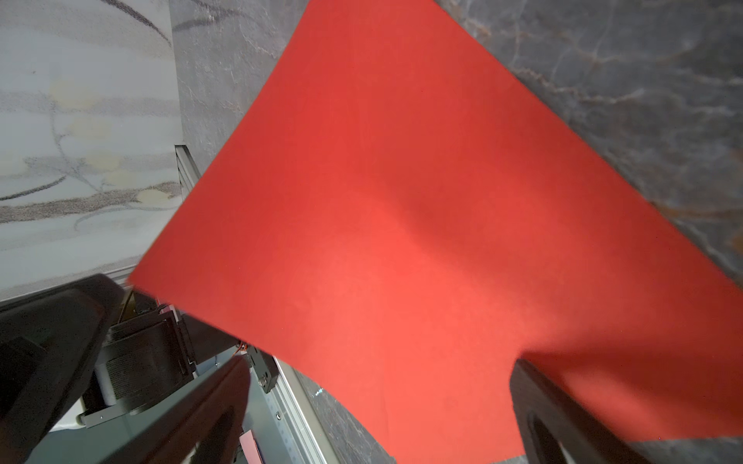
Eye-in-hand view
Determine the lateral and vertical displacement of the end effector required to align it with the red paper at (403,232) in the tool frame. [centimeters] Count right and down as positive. 1.1, -3.3
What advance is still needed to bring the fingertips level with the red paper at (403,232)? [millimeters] 41
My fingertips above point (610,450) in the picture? yes
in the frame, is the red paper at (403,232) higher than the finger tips yes
